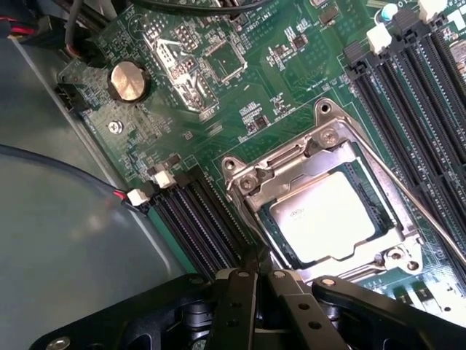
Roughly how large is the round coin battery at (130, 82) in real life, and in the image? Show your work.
Actual size ≈ 2.1 cm
Edge pixels: (119, 62), (139, 98)
Size in the image = sqrt((139 - 119)^2 + (98 - 62)^2) = 41 px
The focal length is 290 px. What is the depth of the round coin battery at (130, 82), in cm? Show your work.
Depth = focal length * actual size / size in the image = 290 * 2.1 / 41 = 14.9 cm
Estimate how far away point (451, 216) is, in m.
0.137
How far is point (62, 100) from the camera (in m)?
0.160
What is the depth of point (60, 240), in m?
0.125
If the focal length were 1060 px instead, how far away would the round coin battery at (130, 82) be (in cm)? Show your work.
Depth = focal length * actual size / size in the image = 1060 * 2.1 / 41 = 54.3 cm
